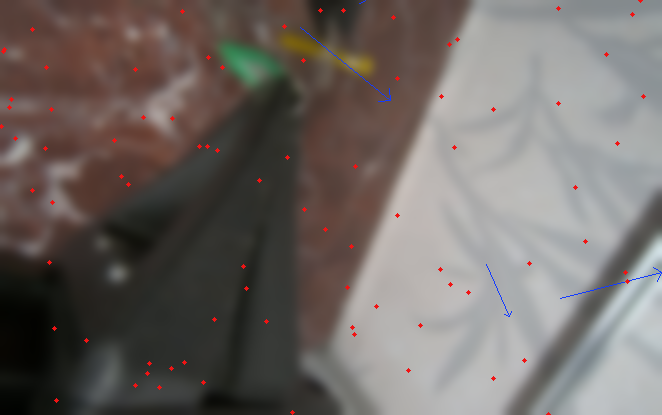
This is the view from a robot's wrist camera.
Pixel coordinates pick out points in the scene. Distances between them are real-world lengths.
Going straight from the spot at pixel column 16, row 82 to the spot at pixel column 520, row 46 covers 25.8 inches.
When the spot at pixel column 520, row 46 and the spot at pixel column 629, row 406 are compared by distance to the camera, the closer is the spot at pixel column 629, row 406.
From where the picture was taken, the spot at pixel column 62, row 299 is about 2.6 inches away.
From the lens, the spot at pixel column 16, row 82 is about 9.1 inches away.
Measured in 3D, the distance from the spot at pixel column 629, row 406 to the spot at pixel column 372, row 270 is 17.7 inches.
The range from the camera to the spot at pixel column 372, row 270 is 28.5 inches.
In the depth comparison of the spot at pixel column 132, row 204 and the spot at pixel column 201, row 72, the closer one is the spot at pixel column 132, row 204.
